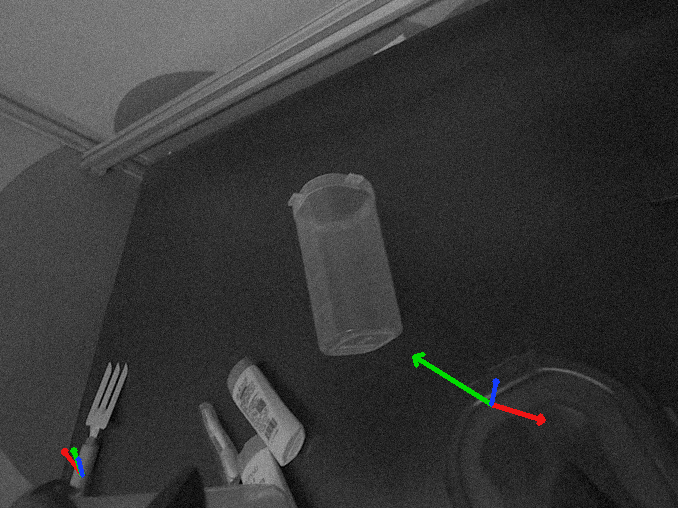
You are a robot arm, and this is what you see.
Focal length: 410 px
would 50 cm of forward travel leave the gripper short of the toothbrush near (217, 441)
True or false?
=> False.
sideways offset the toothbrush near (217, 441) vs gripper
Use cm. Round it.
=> Left by 17 cm.
